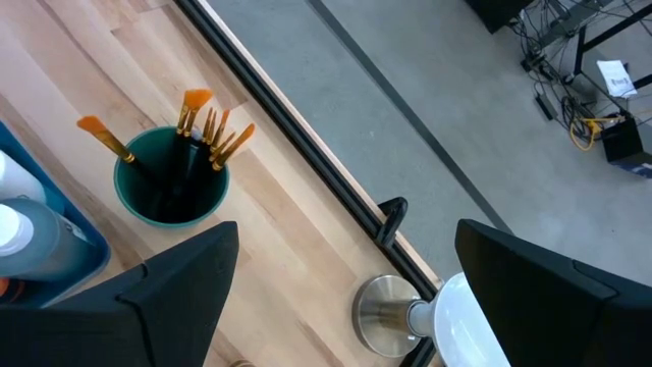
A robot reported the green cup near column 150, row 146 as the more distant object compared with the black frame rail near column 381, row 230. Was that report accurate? no
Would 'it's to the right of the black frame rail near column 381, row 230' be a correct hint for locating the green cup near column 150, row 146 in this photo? no
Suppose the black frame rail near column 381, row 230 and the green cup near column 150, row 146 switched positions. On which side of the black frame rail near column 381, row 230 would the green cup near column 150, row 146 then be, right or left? right
